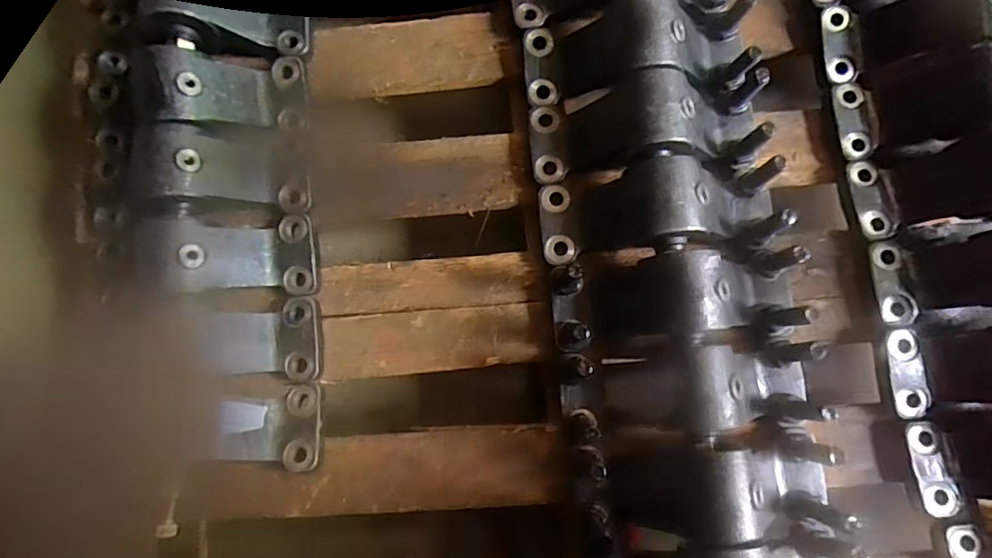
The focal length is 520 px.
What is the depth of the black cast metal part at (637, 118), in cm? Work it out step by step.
Endpoints: (529, 134), (773, 126)
Physical size ≈ 23.5 cm
Size in the image = sqrt((773 - 529)^2 + (134 - 126)^2) = 244 px
Distance = focal length * physical size / size in the image = 520 * 23.5 / 244 = 50.1 cm
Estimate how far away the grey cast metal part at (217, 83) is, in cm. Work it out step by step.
Endpoints: (130, 80), (305, 92)
Physical size ≈ 17.3 cm
Size in the image = sqrt((305 - 130)^2 + (92 - 80)^2) = 175 px
Distance = focal length * physical size / size in the image = 520 * 17.3 / 175 = 51.4 cm
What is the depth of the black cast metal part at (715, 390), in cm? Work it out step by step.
Endpoints: (562, 401), (808, 383)
Physical size ≈ 21.7 cm
Size in the image = sqrt((808 - 562)^2 + (401 - 383)^2) = 247 px
Distance = focal length * physical size / size in the image = 520 * 21.7 / 247 = 45.7 cm
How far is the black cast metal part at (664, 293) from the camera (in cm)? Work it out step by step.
Endpoints: (554, 308), (790, 288)
Physical size ≈ 21.9 cm
Size in the image = sqrt((790 - 554)^2 + (308 - 288)^2) = 237 px
Distance = focal length * physical size / size in the image = 520 * 21.9 / 237 = 48.1 cm
